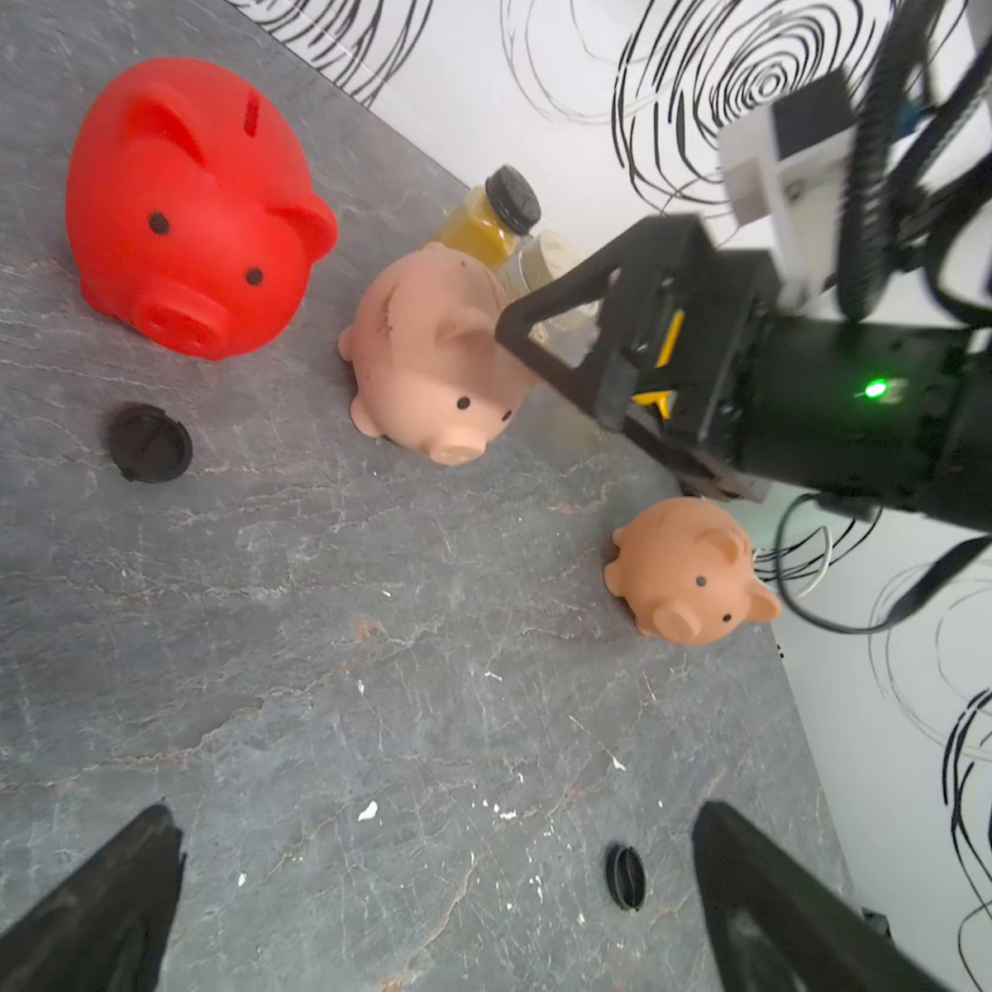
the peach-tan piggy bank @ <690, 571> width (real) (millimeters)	103
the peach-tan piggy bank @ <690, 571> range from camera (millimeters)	421
